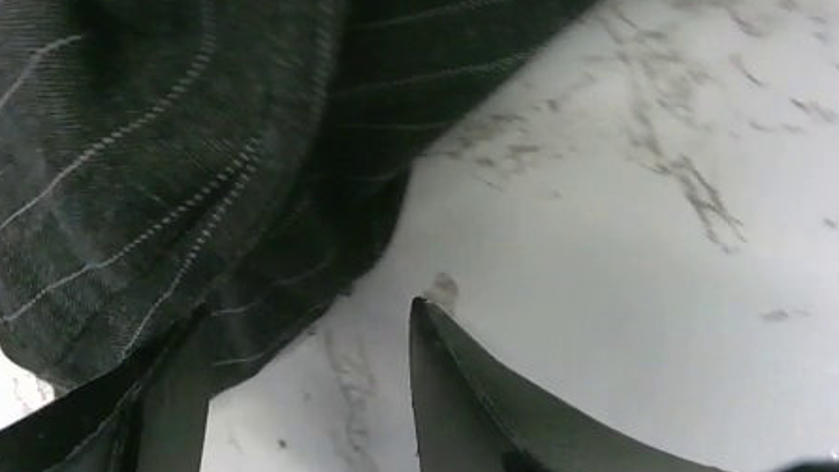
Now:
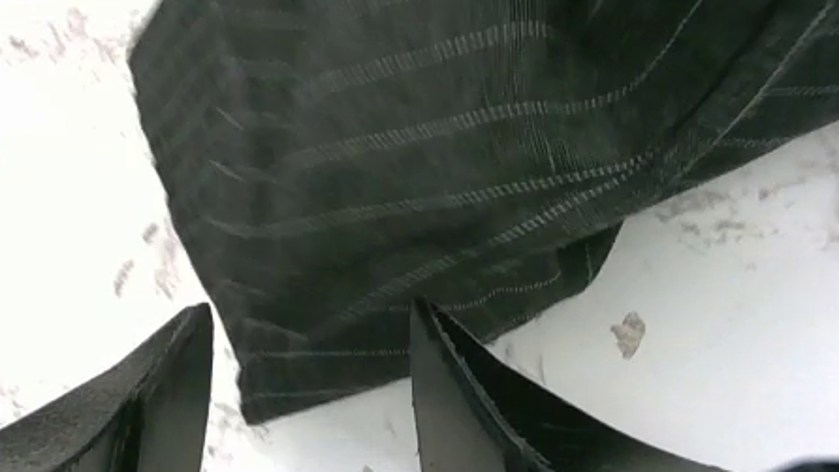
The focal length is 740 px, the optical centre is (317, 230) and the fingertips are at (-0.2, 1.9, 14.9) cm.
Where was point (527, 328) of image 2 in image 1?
[344, 308]
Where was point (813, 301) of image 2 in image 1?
[626, 224]
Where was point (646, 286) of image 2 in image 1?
[450, 238]
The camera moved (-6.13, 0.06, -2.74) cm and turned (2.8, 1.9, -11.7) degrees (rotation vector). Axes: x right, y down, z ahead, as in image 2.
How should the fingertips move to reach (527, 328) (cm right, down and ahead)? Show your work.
Same point in image 1: (344, 308)
Lens distortion: small
Without the rotation = (344, 308) rotated by (-2.8, -1.9, 11.7) degrees = (300, 346)
Shift in x = 300 - 527 = -227 px
Pixels from centre = 300 - 317 = -17 px
Depth = (focal length * move right - pixels from centre * move ahead) / shift = (740 * (-6.13) - (-17) * (-2.74)) / (-227) = (-4536.2 - 46.58) / (-227) = -4582.78 / (-227) = 20.2 cm
Right of the camera = (x - centre x) * depth / focal length = (527 - 317) * 20.2 / 740 = 5.7 cm
Down from the camera = (y - centre y) * depth / focal length = (328 - 230) * 20.2 / 740 = 2.7 cm
From the fingertips = (right, down, depth) - fingertips = (5.7, 2.7, 20.2) - (-0.2, 1.9, 14.9) = (5.9, 0.8, 5.3) cm
If I closed now, would that point be between the fingertips? no
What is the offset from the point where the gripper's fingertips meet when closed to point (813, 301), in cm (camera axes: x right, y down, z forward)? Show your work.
Same point in image 1: (626, 224)
Lens distortion: small
Without the rotation = (626, 224) rotated by (-2.8, -1.9, 11.7) degrees = (590, 319)
Shift in x = 590 - 813 = -223 px
Pixels from centre = 590 - 317 = 273 px
Depth = (focal length * move right - pixels from centre * move ahead) / shift = (740 * (-6.13) - 273 * (-2.74)) / (-223) = (-4536.2 - (-748.02)) / (-223) = -3788.18 / (-223) = 17.0 cm
Right of the camera ≈ 11.6 cm
Down from the camera ≈ 1.7 cm
From the fingertips = (right, down, depth) - fingertips = (11.6, 1.7, 17.0) - (-0.2, 1.9, 14.9) = (11.8, -0.2, 2.1) cm
If I closed now, would that point be between the fingertips? no
